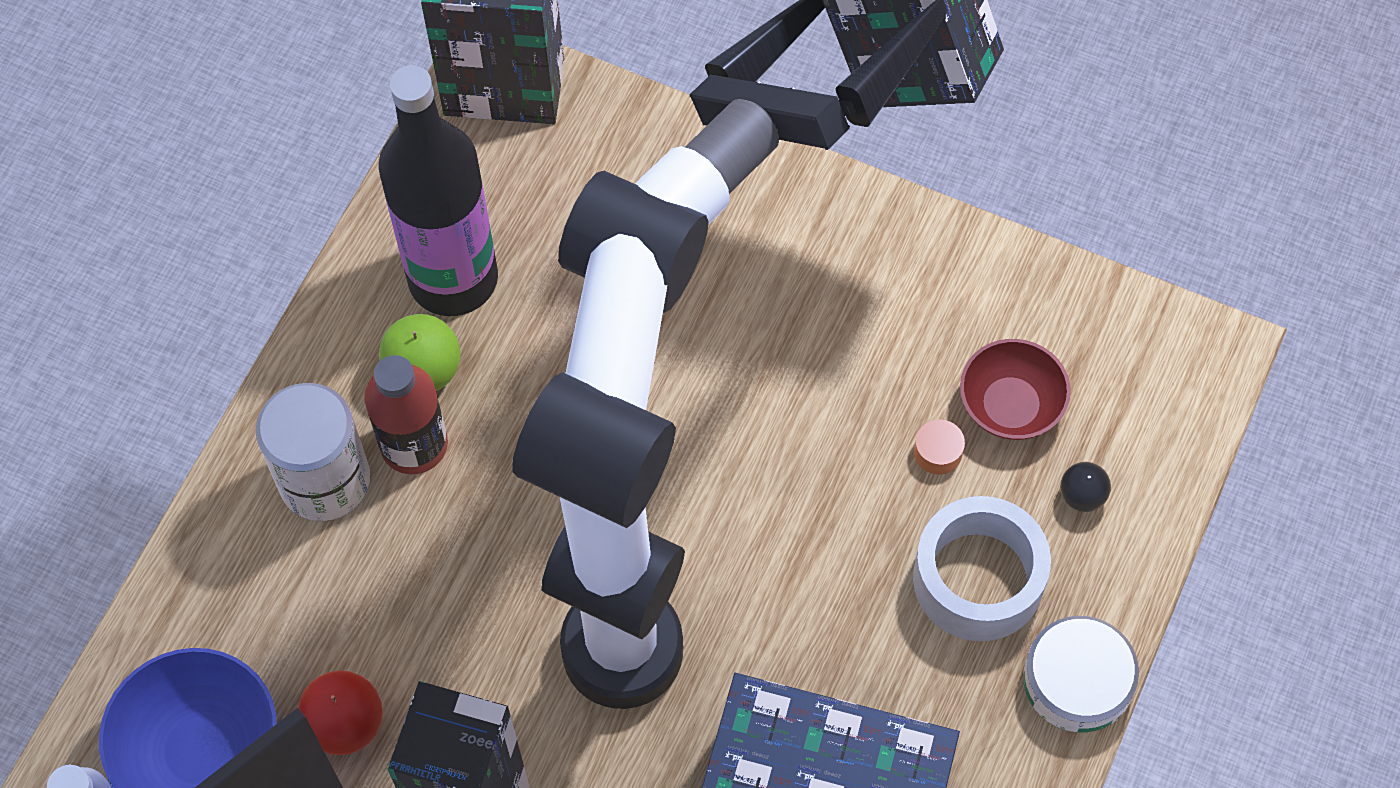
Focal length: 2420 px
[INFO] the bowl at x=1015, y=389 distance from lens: 197 centimetres
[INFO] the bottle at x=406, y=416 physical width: 5 centimetres
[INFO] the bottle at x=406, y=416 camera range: 186 centimetres
